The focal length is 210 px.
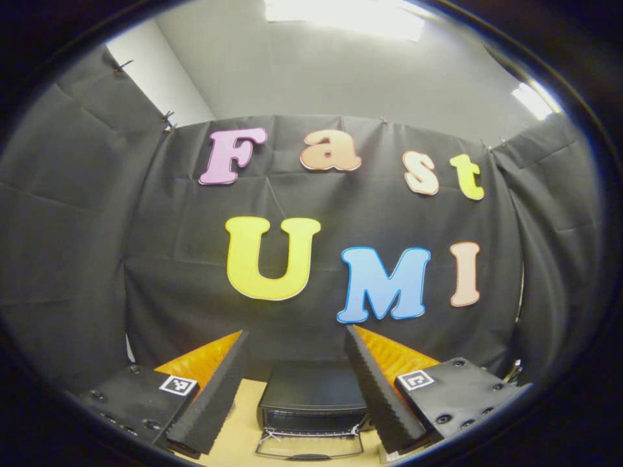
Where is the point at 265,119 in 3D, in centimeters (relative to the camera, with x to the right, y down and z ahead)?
(-22.3, -67.1, 90.4)

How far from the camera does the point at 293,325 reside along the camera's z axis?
0.68 metres

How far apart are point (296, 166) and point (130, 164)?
0.82 meters

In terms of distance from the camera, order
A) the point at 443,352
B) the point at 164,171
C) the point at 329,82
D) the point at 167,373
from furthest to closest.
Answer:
1. the point at 329,82
2. the point at 164,171
3. the point at 443,352
4. the point at 167,373

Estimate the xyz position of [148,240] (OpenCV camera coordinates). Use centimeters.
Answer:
(-69.8, 3.0, 69.2)

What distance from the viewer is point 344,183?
81.8 cm

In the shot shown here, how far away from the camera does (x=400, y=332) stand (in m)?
0.68

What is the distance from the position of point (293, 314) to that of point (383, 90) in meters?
2.45

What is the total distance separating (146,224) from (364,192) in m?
0.96

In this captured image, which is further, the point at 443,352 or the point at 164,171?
the point at 164,171

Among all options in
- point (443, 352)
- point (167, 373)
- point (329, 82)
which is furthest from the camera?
point (329, 82)

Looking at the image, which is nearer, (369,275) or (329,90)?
(369,275)

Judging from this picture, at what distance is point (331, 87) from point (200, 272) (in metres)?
2.33

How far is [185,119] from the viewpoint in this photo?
160.7cm

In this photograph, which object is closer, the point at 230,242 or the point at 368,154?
the point at 230,242

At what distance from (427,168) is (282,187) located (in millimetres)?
709

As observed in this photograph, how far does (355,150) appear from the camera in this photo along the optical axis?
860 mm

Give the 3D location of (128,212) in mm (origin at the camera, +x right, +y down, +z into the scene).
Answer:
(-814, -116, 661)

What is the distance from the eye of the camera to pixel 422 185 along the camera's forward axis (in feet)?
2.74

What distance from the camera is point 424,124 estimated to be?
6.508 feet

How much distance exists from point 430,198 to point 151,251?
4.108ft

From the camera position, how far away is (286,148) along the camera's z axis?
2.821ft

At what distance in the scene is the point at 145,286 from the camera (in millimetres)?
635
